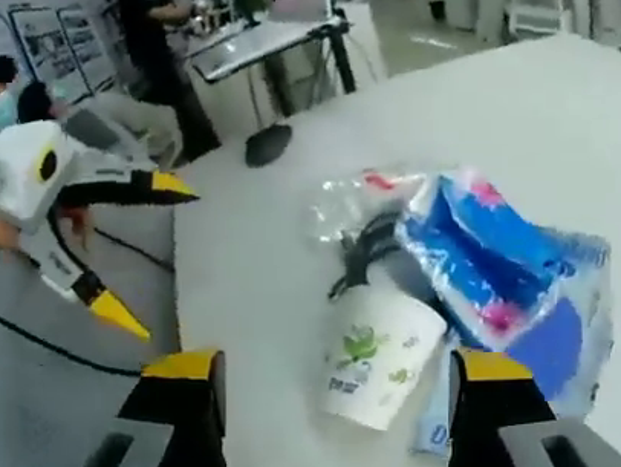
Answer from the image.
the packet at pixel (496, 264)-to-spot at pixel (286, 42) depth gap (cm) = 28.0
sensor-to-cup at pixel (377, 359) distance (cm) = 17.3
straight-line distance the packet at pixel (496, 264) to the spot at pixel (286, 42) (cm) = 48.3
viewer distance to the spot at pixel (366, 265) (cm) = 27.7
